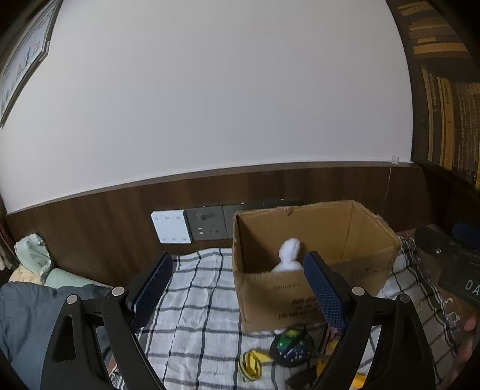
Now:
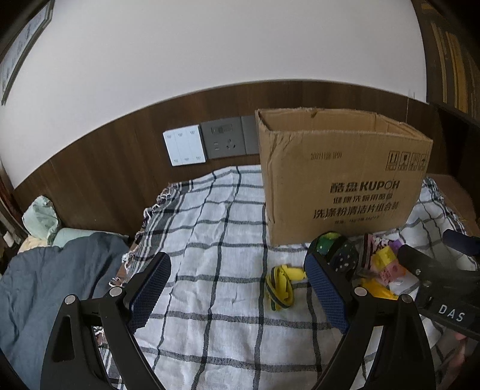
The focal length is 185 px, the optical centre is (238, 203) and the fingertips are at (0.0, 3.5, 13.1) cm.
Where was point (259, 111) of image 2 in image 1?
[238, 213]
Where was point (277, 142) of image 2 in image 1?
[244, 281]
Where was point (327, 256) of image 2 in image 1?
[284, 352]
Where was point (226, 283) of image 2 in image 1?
[209, 360]
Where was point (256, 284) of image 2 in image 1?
[232, 362]
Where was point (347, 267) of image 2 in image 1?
[300, 358]
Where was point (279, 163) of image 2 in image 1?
[246, 293]
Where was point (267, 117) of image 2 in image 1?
[244, 218]
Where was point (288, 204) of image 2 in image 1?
[255, 312]
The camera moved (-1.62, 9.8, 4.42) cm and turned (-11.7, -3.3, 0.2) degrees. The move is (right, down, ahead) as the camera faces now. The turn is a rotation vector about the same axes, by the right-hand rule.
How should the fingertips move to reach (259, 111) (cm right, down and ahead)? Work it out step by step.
In image 1: (238, 213)
Lens distortion: too large to triangulate
Depth ≈ 26.5 cm
Right of the camera ≈ 3.4 cm
Down from the camera ≈ -14.6 cm
Offset = (right, down, depth) - fingertips = (3.4, -14.6, 26.5) - (0.0, 3.5, 13.1) = (3.4, -18.1, 13.4) cm
Between the fingers? no
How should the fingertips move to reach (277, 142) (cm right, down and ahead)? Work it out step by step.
In image 1: (244, 281)
Lens distortion: too large to triangulate
Depth ≈ 15.4 cm
Right of the camera ≈ 3.5 cm
Down from the camera ≈ -5.4 cm
Offset = (right, down, depth) - fingertips = (3.5, -5.4, 15.4) - (0.0, 3.5, 13.1) = (3.5, -8.9, 2.3) cm
Between the fingers? no
